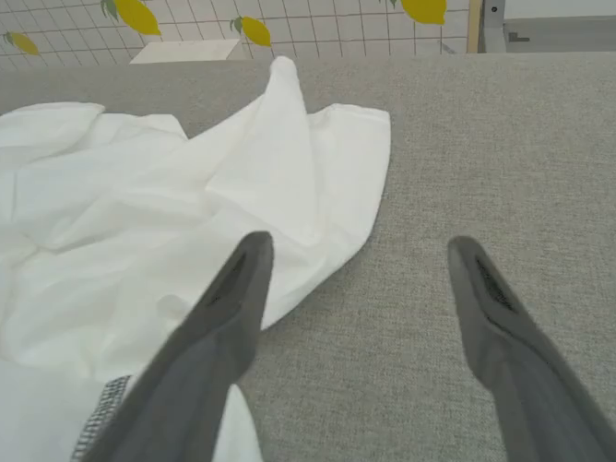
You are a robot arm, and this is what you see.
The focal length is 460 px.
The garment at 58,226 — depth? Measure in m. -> Approx. 0.244 m
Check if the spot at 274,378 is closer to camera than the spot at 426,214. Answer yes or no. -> Yes
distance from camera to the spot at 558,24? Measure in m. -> Approx. 0.907 m
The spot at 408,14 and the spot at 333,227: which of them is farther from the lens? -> The spot at 408,14
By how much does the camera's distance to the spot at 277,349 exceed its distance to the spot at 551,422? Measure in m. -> Approx. 0.132 m
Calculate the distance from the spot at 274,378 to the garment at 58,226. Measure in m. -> Approx. 0.143 m
